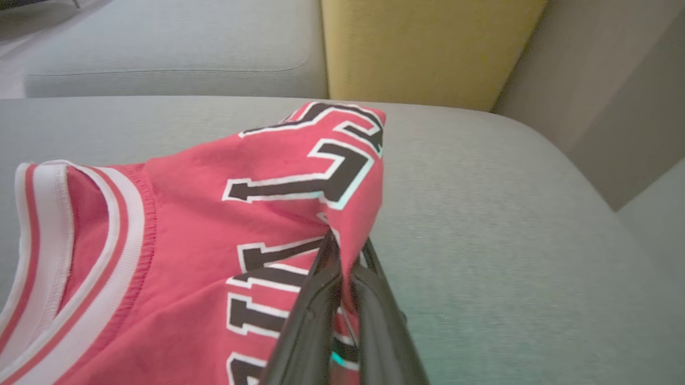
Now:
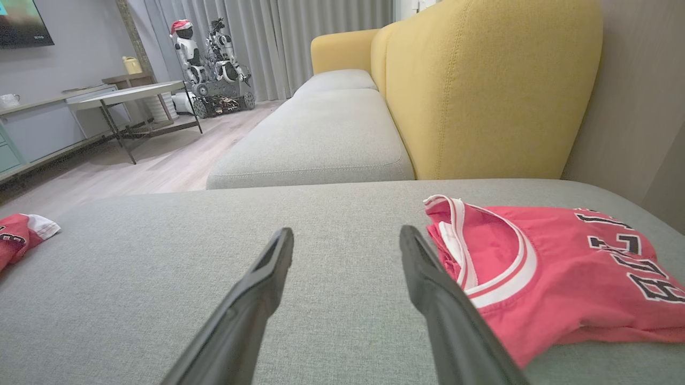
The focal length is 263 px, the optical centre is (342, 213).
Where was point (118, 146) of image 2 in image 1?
out of view
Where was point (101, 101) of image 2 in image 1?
out of view
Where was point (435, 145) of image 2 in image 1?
[344, 47]
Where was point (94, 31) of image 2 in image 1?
out of view
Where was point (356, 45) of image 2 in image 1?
out of view
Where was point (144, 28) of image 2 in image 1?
out of view
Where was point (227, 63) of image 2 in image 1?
out of view
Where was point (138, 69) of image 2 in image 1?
out of view
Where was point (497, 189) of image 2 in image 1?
[404, 122]
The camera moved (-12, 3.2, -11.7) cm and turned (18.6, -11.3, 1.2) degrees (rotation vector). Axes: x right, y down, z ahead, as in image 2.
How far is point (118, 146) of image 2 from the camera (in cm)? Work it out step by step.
In image 1: out of view, so can't triangulate
Depth by eye ≈ 242.5 cm
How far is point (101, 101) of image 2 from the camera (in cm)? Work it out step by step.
In image 1: out of view, so can't triangulate
Depth by eye ≈ 169.5 cm
